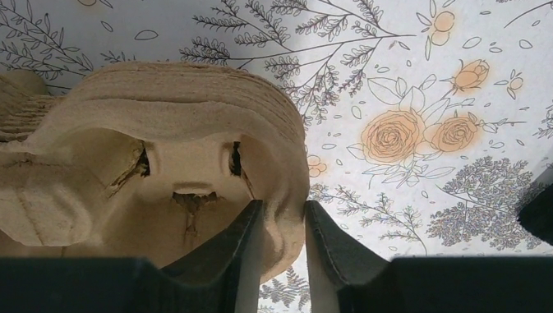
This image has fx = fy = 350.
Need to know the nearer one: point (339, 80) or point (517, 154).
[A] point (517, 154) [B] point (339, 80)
[B] point (339, 80)
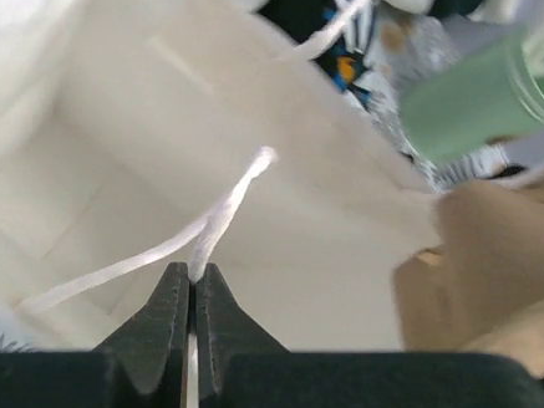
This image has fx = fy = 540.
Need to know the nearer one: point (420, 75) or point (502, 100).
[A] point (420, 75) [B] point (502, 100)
[B] point (502, 100)
